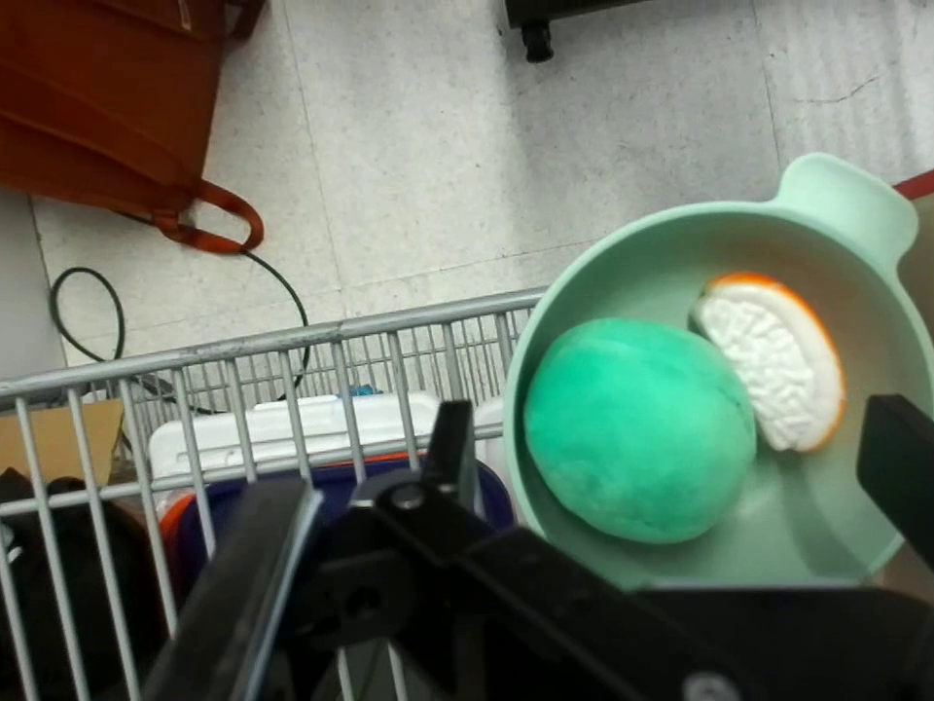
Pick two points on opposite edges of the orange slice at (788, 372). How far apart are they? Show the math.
True span ≈ 5.6 cm
Opposite edges: (731, 274), (828, 440)
Span in pixels = √((828 − 731)² + (440 − 274)²) = 192 px
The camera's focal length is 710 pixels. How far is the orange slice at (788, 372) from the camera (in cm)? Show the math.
Distance = focal length × true span ÷ span in pixels = 710 × 5.6 ÷ 192 = 20.7 cm
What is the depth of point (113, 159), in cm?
79.0
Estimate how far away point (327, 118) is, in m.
0.95
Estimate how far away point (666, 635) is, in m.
0.07
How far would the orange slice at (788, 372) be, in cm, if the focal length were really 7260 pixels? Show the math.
Distance = focal length × true span ÷ span in pixels = 7260 × 5.6 ÷ 192 = 211.8 cm
